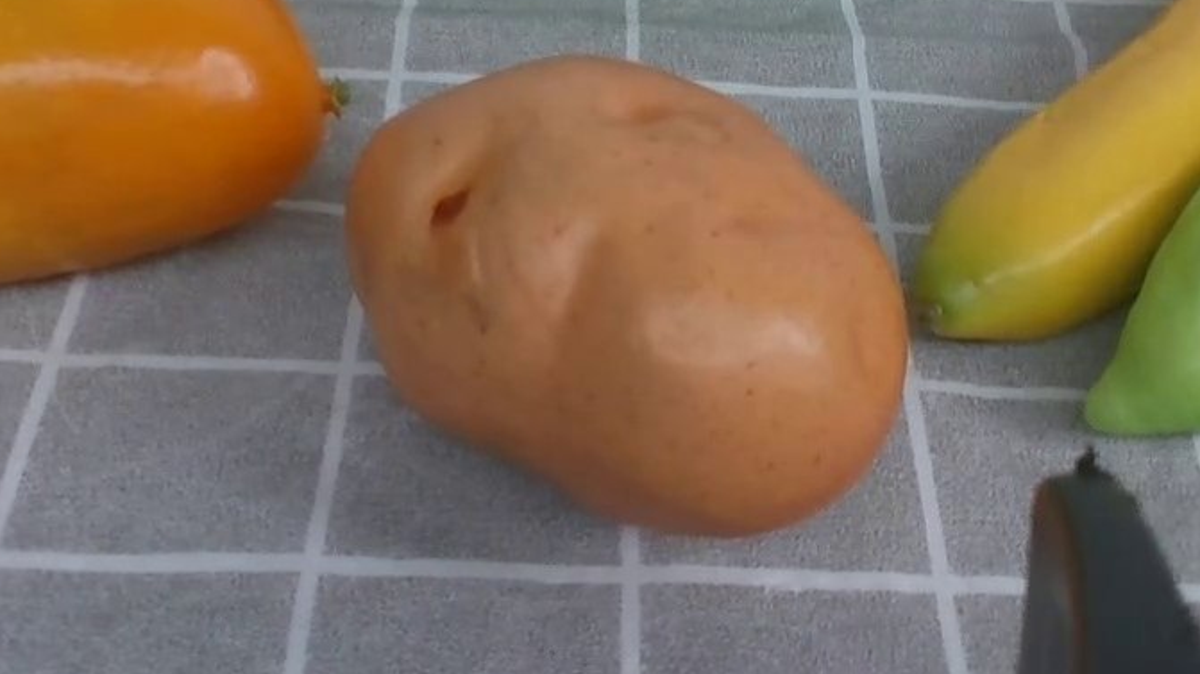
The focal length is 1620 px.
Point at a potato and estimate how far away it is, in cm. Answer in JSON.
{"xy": [628, 286], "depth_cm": 21.8}
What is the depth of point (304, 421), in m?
0.267
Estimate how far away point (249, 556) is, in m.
0.248
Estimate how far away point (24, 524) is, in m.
0.250
